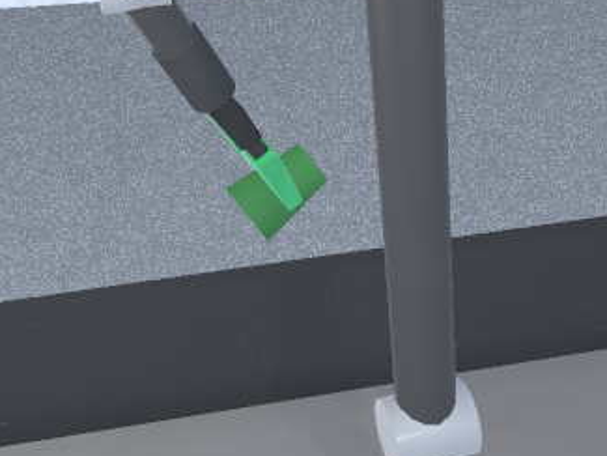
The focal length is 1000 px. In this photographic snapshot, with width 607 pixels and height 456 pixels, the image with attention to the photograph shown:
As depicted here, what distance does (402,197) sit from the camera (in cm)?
56.1

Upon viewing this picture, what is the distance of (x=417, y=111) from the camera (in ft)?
1.76

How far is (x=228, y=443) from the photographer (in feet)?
3.00

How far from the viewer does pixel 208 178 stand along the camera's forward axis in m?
2.56

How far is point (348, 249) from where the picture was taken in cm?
227.4
